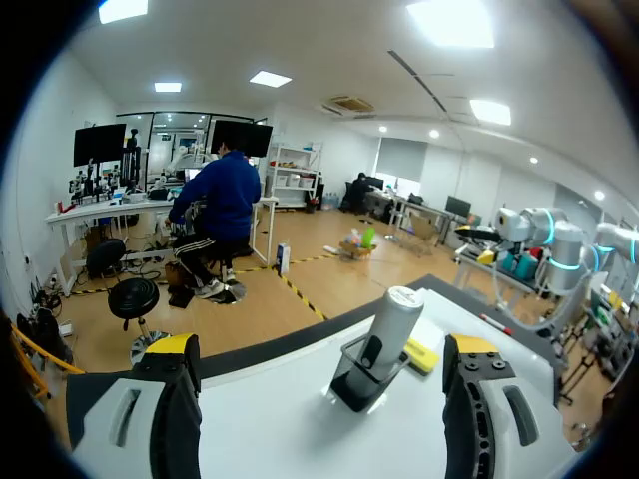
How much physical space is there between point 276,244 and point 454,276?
2780 mm

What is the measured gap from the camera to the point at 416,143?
476.4 centimetres

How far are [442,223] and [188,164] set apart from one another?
16.971 feet

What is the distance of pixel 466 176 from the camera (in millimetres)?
3986

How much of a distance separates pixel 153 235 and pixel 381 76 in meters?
3.838

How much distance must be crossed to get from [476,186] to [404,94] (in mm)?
2819

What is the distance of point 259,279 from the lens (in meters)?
1.942

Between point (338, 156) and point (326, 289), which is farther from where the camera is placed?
point (338, 156)

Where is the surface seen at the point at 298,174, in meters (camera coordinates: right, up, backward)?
(-0.637, 1.735, -4.795)

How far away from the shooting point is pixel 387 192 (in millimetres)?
5423

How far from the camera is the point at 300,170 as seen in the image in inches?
182.95

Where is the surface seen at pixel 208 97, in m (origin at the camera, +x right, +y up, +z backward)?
(-2.725, 3.505, -3.442)

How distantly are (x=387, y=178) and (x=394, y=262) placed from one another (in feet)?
11.490

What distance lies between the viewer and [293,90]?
3.199 m

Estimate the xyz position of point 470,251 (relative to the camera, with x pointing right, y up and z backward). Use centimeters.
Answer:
(113.7, -3.8, -136.7)

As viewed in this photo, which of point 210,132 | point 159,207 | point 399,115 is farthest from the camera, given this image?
point 210,132

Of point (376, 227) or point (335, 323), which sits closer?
point (335, 323)

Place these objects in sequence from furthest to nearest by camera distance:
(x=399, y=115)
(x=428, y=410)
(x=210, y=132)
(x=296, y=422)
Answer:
(x=210, y=132)
(x=399, y=115)
(x=428, y=410)
(x=296, y=422)

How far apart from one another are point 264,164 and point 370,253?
3269 millimetres

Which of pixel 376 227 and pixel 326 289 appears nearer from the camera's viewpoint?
pixel 326 289

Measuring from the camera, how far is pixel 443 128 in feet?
10.562

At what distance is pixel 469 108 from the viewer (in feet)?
6.883

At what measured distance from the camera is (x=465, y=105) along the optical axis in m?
2.058
